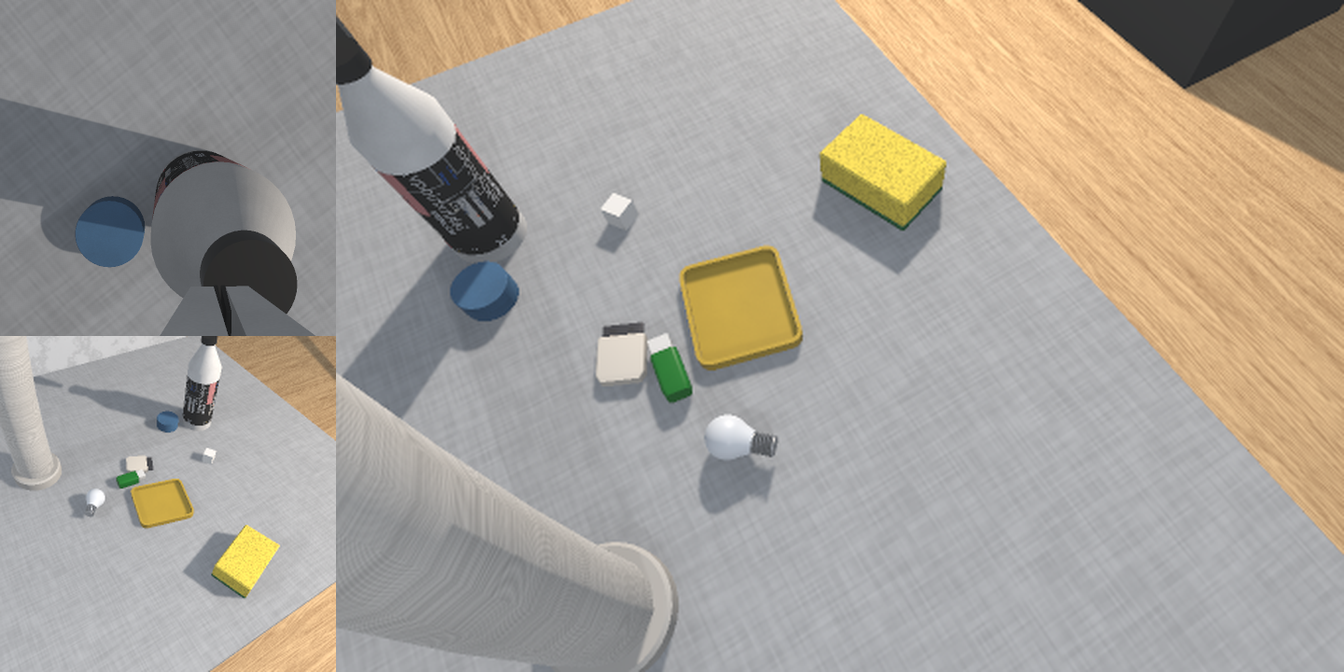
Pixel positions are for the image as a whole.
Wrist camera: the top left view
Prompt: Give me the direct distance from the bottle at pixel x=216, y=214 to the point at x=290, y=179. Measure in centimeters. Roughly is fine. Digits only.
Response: 19

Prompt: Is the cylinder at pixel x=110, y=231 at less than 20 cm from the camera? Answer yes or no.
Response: no

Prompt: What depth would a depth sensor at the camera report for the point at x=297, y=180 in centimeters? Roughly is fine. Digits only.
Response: 34

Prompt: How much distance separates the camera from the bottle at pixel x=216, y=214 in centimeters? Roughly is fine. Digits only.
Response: 17

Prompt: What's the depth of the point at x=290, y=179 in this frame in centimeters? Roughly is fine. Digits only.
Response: 34

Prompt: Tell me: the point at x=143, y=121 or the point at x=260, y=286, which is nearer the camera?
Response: point at x=260, y=286

